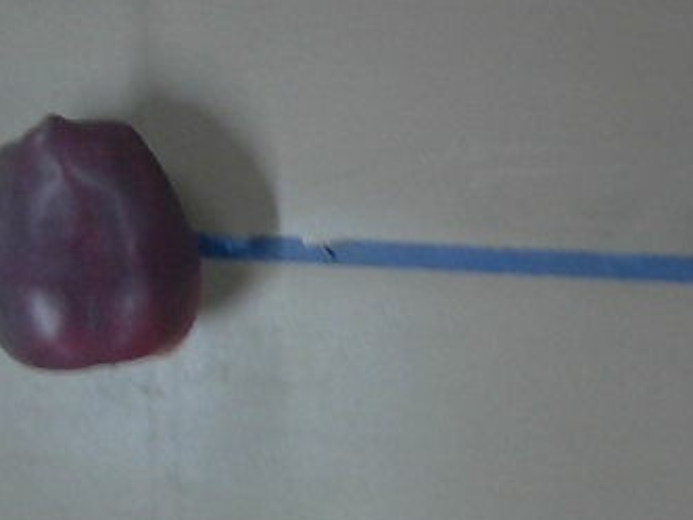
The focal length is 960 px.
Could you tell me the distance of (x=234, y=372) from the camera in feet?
1.246

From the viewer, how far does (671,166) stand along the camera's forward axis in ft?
1.103

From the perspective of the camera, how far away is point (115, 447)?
39.4cm

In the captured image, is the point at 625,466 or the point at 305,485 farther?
the point at 305,485

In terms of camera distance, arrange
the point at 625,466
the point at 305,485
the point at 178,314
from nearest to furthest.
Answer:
the point at 178,314 → the point at 625,466 → the point at 305,485

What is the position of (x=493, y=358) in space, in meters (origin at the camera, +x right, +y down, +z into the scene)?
(0.055, 0.037, 0.360)

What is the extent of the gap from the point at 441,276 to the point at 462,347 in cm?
2.8

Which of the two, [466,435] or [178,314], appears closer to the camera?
[178,314]

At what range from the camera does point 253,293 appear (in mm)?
373

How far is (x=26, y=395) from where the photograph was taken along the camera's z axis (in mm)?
397

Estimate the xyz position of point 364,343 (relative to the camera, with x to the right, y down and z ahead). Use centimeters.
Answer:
(0.7, 3.2, 36.8)

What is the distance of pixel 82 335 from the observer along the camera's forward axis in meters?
0.327

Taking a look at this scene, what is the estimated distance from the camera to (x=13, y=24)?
37.0 cm

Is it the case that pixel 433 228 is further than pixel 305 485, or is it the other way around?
pixel 305 485

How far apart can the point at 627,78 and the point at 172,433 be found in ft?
0.724

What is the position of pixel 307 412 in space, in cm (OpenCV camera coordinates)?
(-1.5, 5.9, 37.7)

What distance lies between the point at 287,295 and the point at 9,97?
0.129 metres

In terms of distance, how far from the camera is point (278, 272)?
36.9 centimetres

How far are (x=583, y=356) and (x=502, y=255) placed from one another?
0.049 m

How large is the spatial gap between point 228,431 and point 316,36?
0.156 m

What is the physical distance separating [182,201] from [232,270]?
32mm

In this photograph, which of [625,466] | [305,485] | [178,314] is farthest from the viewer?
[305,485]

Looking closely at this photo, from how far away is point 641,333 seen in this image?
0.349 m
